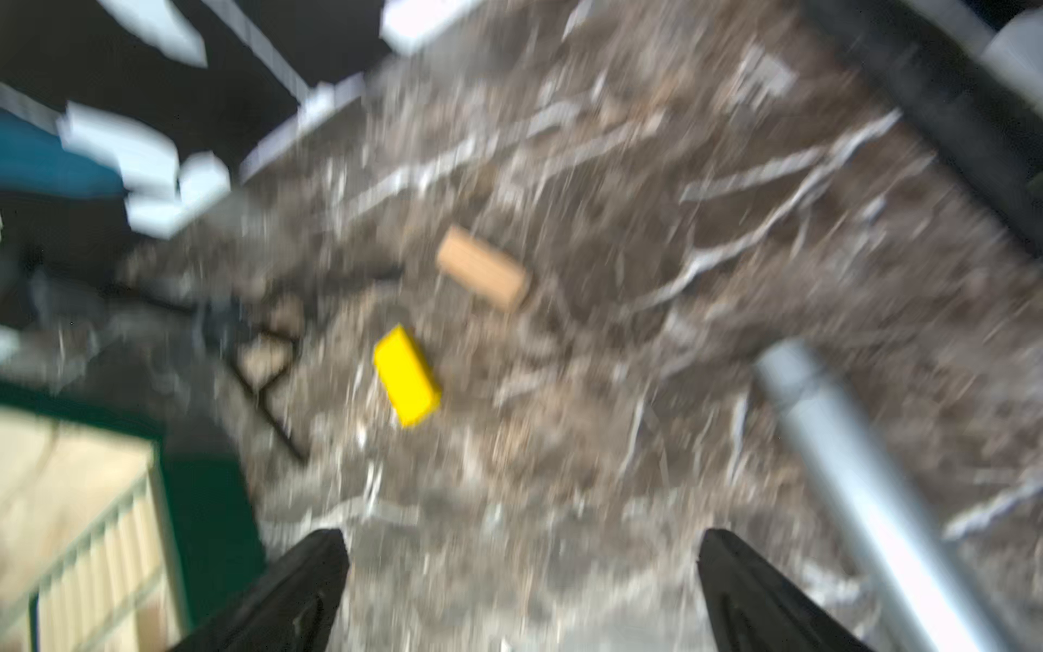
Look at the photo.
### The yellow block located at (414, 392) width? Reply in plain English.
A gripper closing on the yellow block located at (414, 392) needs an opening of about 1.4 inches.

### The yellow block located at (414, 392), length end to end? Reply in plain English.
Lengthwise, the yellow block located at (414, 392) comes in at around 2.6 inches.

